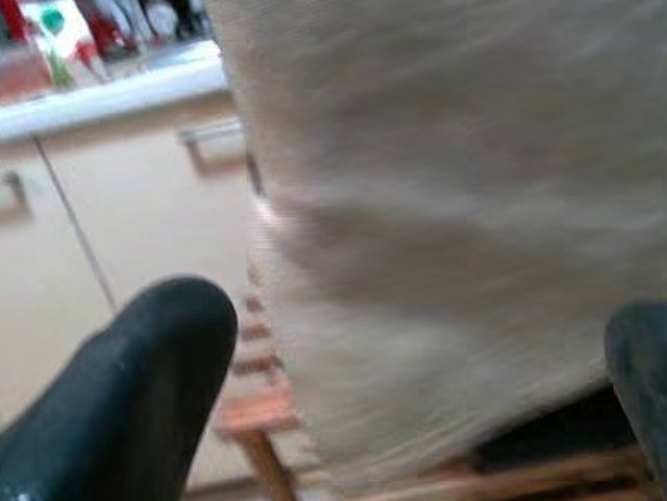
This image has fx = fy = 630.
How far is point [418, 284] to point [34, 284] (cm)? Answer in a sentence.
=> The segment joining point [418, 284] and point [34, 284] has a length of 81.3 cm.
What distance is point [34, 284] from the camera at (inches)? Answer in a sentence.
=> The depth of point [34, 284] is 37.4 in.
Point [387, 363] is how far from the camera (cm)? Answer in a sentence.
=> Point [387, 363] lies at roughly 31.5 cm from the camera.
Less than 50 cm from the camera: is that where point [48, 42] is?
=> nope
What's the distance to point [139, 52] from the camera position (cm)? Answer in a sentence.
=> Point [139, 52] is at a depth of 90.3 cm.
